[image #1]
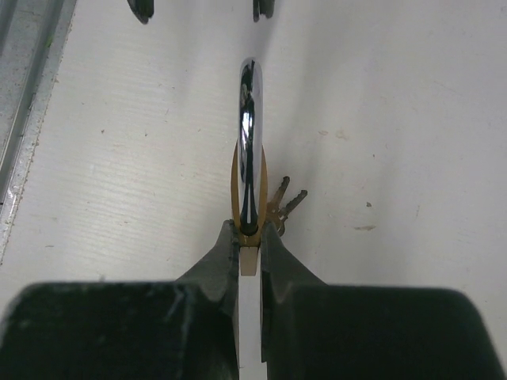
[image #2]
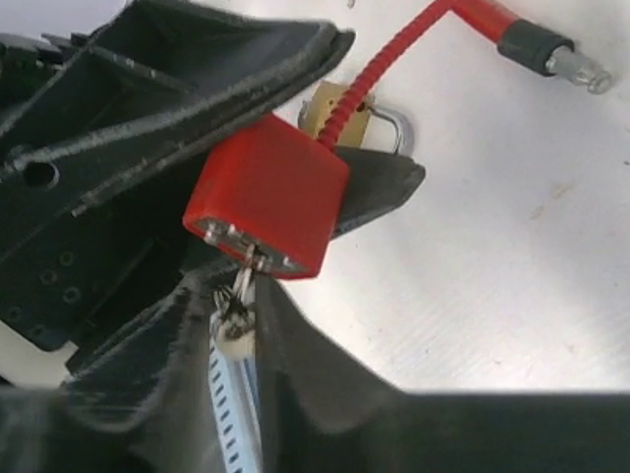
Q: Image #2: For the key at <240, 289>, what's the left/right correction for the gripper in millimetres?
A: 2 millimetres right
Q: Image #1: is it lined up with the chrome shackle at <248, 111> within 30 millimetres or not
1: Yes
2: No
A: 2
